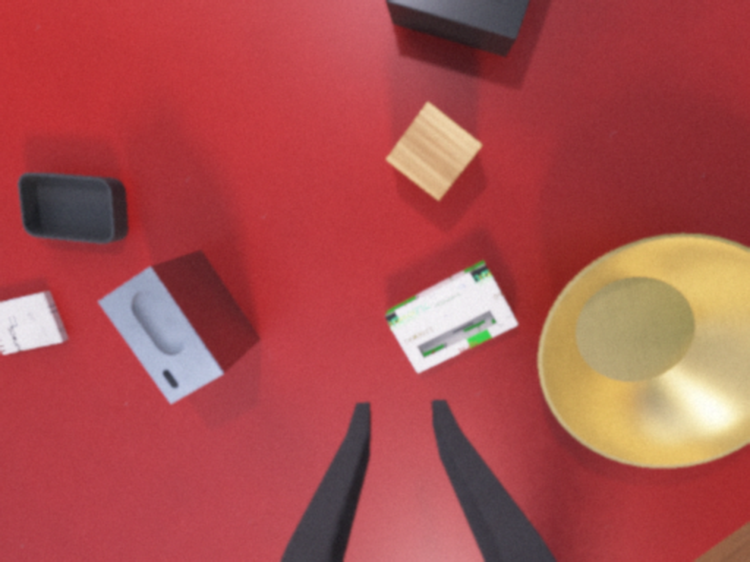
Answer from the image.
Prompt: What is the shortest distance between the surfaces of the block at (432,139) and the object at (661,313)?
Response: 8 centimeters

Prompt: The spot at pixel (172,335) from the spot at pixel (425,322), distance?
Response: 15 centimeters

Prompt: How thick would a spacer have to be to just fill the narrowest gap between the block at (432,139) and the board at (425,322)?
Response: 5 centimeters

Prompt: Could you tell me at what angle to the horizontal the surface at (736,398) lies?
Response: 57 deg

